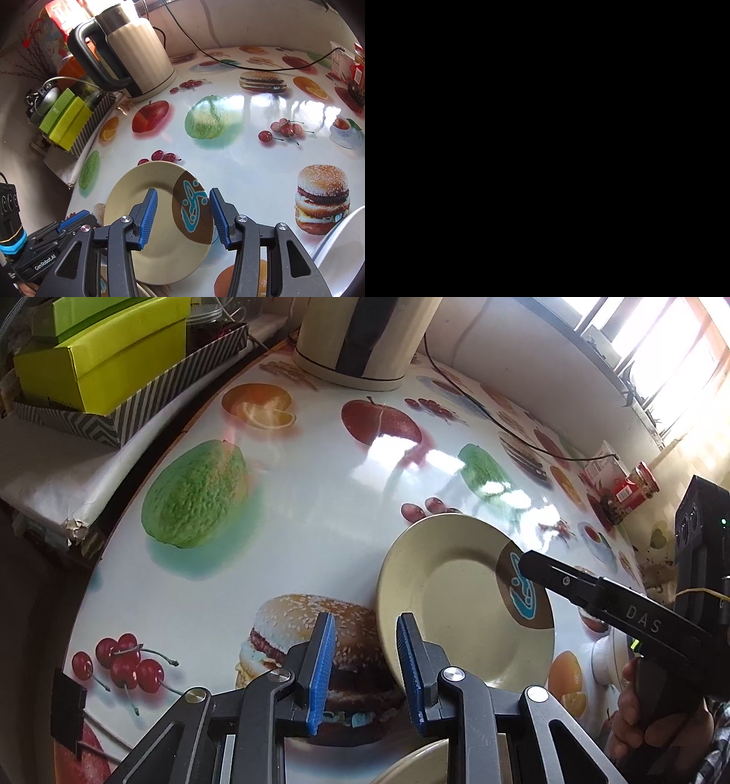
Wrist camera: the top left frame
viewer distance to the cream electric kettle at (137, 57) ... 21 cm
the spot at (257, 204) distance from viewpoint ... 12 cm
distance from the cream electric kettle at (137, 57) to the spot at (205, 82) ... 15 cm
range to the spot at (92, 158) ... 27 cm
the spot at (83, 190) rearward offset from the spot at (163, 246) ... 11 cm
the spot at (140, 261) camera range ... 12 cm
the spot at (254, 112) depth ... 18 cm
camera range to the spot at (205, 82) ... 25 cm
